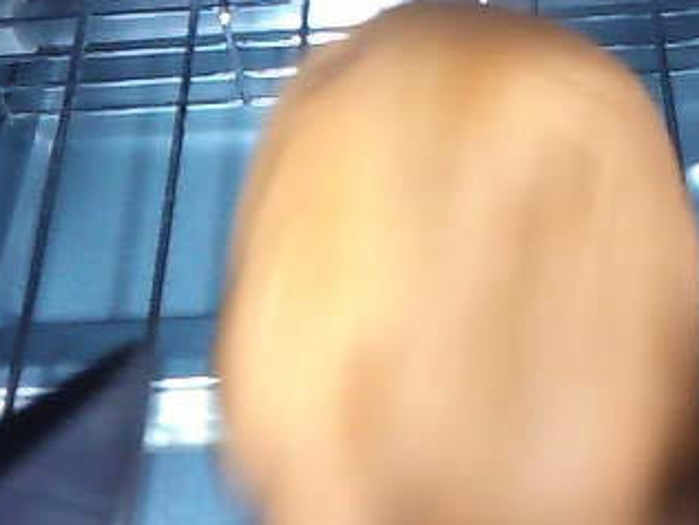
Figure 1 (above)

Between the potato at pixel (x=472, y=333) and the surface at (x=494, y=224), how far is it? About 0.9 cm apart.
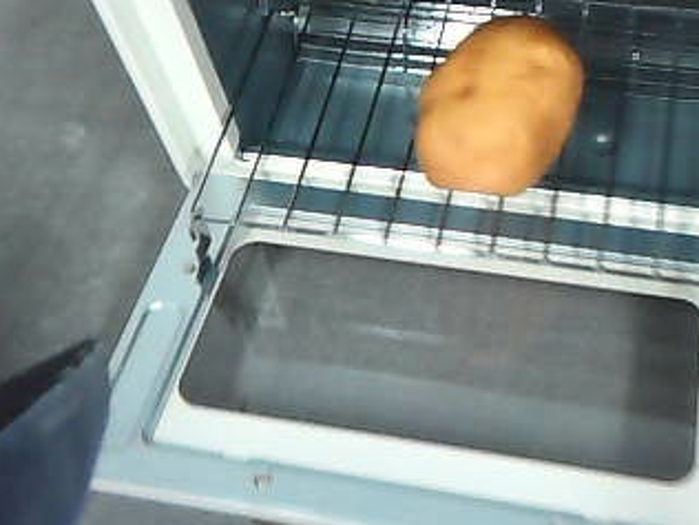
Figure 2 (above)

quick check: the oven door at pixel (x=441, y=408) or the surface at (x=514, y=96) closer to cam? The surface at (x=514, y=96).
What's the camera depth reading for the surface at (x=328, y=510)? 41.3 cm or so.
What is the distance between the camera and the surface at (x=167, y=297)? It's 47.8 cm away.
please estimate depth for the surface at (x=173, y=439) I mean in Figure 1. It's about 21.9 cm away.
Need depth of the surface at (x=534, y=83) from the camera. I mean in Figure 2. It's roughly 39.4 cm from the lens.
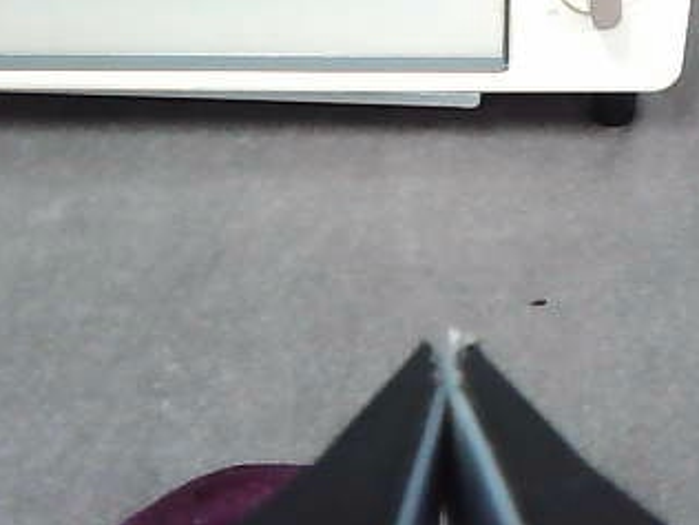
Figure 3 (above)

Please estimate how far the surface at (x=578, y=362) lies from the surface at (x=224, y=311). Straight line: 11.1 cm.
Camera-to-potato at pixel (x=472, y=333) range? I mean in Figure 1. Looks like 8.0 cm.
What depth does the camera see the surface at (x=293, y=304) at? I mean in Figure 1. About 8.4 cm.
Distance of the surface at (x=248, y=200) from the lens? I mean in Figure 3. About 36.6 cm.
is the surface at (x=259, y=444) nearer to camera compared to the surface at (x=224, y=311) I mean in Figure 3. Yes.
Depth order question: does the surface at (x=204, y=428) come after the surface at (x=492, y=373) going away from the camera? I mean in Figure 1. Yes.
